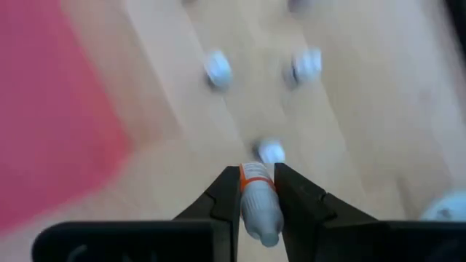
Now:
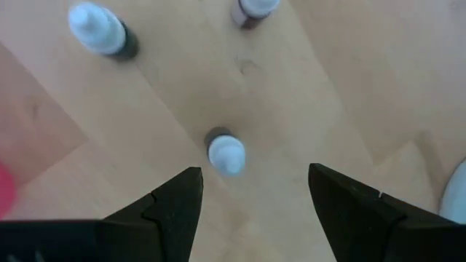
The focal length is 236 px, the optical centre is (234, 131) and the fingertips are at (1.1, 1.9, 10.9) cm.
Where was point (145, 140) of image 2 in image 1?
[214, 141]
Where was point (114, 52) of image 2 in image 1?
[220, 85]
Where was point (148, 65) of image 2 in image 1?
[229, 96]
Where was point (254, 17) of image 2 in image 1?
[298, 81]
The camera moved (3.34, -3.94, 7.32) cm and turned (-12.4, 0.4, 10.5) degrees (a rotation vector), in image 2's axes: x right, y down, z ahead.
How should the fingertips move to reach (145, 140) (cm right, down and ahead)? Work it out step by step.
In image 1: (214, 141)
Lens distortion: small
With the camera's turn undone = (214, 141) rotated by (12.4, -0.4, -10.5) degrees = (210, 93)
Parallax in x = 210 - 145 = 65 px
Pixels from centre = 210 - 234 = -24 px
Depth = (focal length * move right - pixels from centre * move ahead) / parallax = (236 * 3.34 - (-24) * 7.32) / 65 = (788.24 - (-175.68)) / 65 = 963.92 / 65 = 14.8 cm
Right of the camera = (x - centre x) * depth / focal length = (145 - 234) * 14.8 / 236 = -5.6 cm
Down from the camera = (y - centre y) * depth / focal length = (140 - 131) * 14.8 / 236 = 0.6 cm
Offset = (right, down, depth) - fingertips = (-5.6, 0.6, 14.8) - (1.1, 1.9, 10.9) = (-6.7, -1.3, 3.9) cm
If I closed now, would that point be between the fingertips? no
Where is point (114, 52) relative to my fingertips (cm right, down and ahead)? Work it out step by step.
In image 1: (220, 85)
Lens distortion: small
With the camera's turn undone = (220, 85) rotated by (12.4, -0.4, -10.5) degrees = (204, 33)
Parallax in x = 204 - 114 = 90 px
Pixels from centre = 204 - 234 = -30 px
Depth = (focal length * move right - pixels from centre * move ahead) / parallax = (236 * 3.34 - (-30) * 7.32) / 90 = (788.24 - (-219.6)) / 90 = 1007.84 / 90 = 11.2 cm
Right of the camera = (x - centre x) * depth / focal length = (114 - 234) * 11.2 / 236 = -5.7 cm
Down from the camera = (y - centre y) * depth / focal length = (52 - 131) * 11.2 / 236 = -3.7 cm
Offset = (right, down, depth) - fingertips = (-5.7, -3.7, 11.2) - (1.1, 1.9, 10.9) = (-6.8, -5.6, 0.3) cm
If I closed now, would that point be between the fingertips? no
